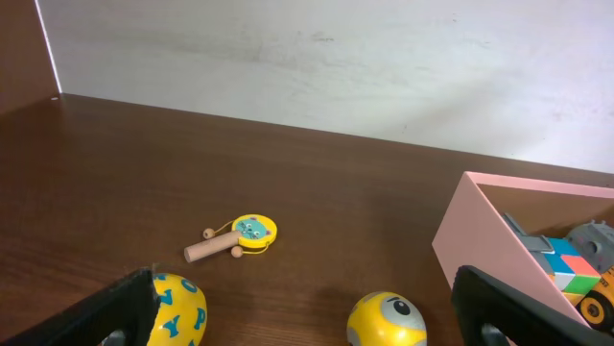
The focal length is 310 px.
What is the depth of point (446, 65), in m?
0.55
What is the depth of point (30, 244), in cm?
30.2
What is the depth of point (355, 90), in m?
0.59
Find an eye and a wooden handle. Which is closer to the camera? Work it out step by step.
Eye: at (402, 308), depth ≈ 22.3 cm
Wooden handle: at (235, 238), depth ≈ 32.4 cm
Compare the depths: 22.3 < 32.4
Closer: eye
